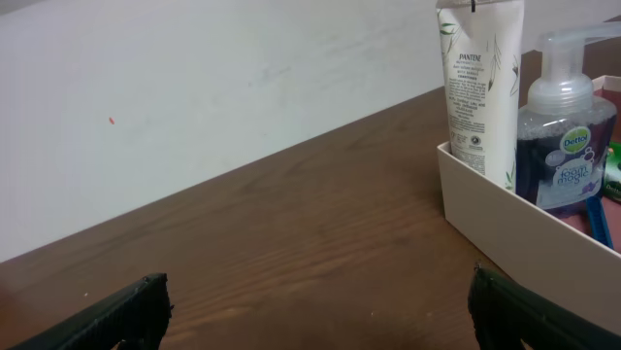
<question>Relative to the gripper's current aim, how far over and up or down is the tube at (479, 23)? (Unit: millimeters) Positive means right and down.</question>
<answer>115, -71</answer>
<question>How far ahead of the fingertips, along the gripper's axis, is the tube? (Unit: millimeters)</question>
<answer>168</answer>
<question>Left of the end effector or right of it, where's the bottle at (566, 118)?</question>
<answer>right</answer>
